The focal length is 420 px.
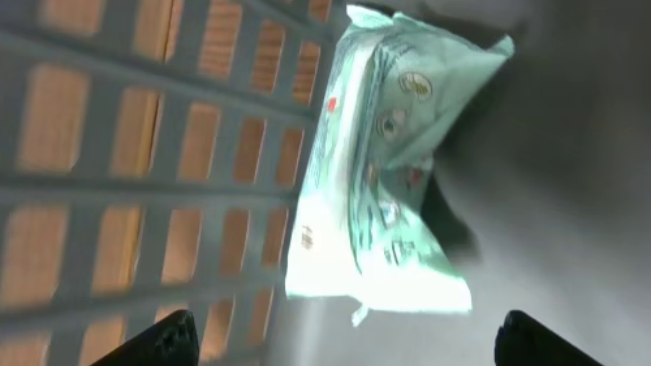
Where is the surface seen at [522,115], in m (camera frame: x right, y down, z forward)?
(0.075, -0.026, 0.157)

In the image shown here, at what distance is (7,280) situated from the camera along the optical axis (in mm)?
108

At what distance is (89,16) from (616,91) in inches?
6.46

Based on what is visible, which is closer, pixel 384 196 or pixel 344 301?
pixel 384 196

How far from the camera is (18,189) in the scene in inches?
4.15

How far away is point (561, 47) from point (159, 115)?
14.2cm

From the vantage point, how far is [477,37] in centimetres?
16.7

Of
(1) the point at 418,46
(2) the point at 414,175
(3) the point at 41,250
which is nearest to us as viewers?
(3) the point at 41,250

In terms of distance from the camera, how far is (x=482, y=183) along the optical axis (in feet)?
0.540

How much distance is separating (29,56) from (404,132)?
110 mm

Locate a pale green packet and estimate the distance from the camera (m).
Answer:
[380,172], 0.154 m

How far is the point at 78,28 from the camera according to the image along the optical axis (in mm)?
107

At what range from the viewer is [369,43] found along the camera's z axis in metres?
0.148

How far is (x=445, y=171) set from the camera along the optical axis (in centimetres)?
17.2

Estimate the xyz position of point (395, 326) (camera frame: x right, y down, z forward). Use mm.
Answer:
(31, 63, 183)

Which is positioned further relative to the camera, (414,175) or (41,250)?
(414,175)

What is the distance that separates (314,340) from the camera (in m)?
0.202

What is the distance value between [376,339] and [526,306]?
6.6 centimetres
